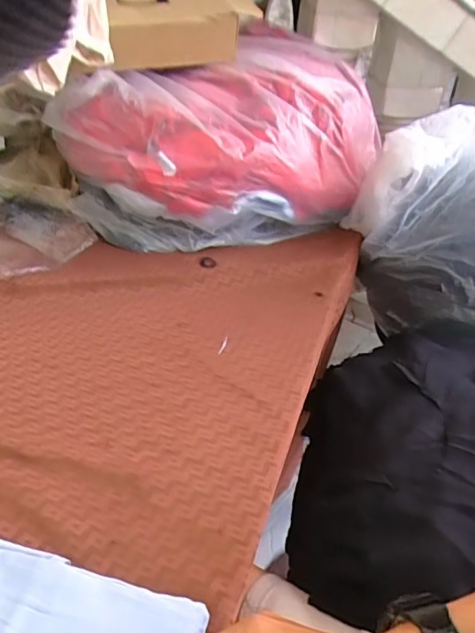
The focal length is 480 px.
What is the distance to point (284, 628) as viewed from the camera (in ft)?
1.08

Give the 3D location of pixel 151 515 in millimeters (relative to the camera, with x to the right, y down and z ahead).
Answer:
(-82, 190, 463)

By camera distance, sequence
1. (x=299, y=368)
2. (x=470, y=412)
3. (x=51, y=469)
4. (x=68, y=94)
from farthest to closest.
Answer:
(x=68, y=94) > (x=299, y=368) > (x=470, y=412) > (x=51, y=469)

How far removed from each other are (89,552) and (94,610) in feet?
0.25

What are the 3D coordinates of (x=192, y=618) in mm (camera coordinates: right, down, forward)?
(-34, 229, 366)

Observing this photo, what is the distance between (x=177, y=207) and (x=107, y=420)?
33.5 cm

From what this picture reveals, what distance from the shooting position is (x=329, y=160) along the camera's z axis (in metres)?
0.79

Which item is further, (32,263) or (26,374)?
(32,263)

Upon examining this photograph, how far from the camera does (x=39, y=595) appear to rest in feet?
1.20

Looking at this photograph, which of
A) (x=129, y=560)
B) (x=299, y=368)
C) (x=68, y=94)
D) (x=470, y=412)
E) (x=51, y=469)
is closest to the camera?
(x=129, y=560)

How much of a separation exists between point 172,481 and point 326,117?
60.3cm

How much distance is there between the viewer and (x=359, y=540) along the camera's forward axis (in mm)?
491

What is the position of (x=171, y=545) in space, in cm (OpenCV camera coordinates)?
(-6.0, 20.9, 44.2)

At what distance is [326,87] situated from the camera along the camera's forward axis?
0.80m

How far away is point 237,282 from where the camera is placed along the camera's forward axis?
0.76m

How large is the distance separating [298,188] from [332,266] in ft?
0.45

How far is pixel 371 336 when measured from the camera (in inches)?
52.07

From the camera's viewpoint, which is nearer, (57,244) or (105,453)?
(105,453)

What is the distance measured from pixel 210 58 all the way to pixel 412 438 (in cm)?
66.0

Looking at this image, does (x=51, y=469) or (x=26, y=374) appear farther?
(x=26, y=374)

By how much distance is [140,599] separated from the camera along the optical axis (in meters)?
0.37

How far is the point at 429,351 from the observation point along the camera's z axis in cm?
68.2

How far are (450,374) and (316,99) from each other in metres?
0.47
